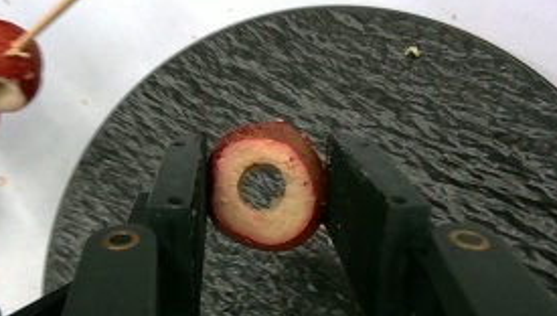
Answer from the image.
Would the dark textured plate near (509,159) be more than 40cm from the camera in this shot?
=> No.
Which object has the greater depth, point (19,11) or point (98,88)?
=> Point (19,11) sits farther back.
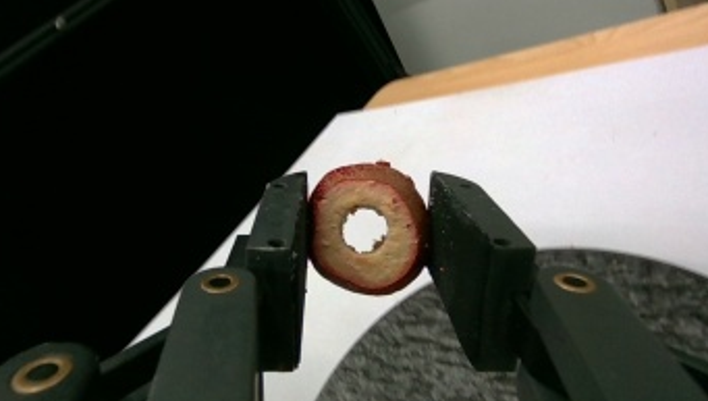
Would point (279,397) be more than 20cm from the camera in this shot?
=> Yes.
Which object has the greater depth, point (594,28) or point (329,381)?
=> Point (594,28) sits farther back.
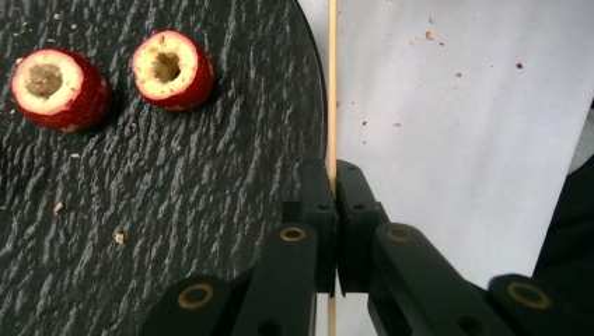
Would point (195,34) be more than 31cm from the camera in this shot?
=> No.
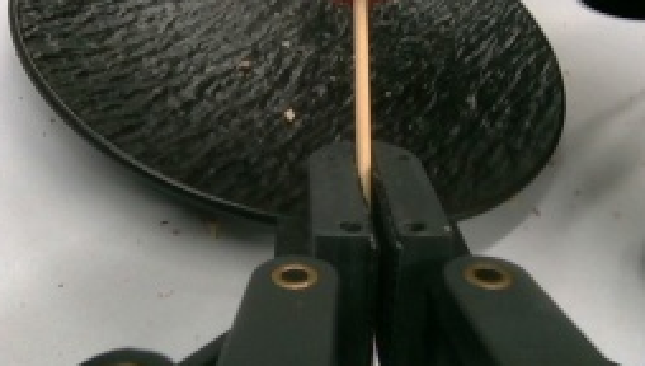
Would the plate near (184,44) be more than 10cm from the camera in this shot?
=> Yes.
